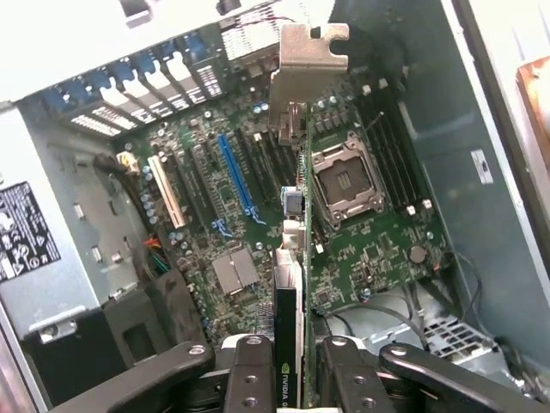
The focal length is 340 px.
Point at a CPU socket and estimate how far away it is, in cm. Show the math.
Position in the image: (348, 184)
Opposite edges: (331, 147), (358, 213)
Apparent span = √((358 - 331)² + (213 - 147)²) = 71 px
Physical span ≈ 8.4 cm
Depth = focal length × physical span / apparent span = 340 × 8.4 / 71 = 40.2 cm
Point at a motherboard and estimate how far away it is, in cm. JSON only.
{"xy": [210, 168], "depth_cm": 39.7}
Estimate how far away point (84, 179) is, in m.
0.307
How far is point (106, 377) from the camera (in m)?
0.256
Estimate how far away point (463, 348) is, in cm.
35.1
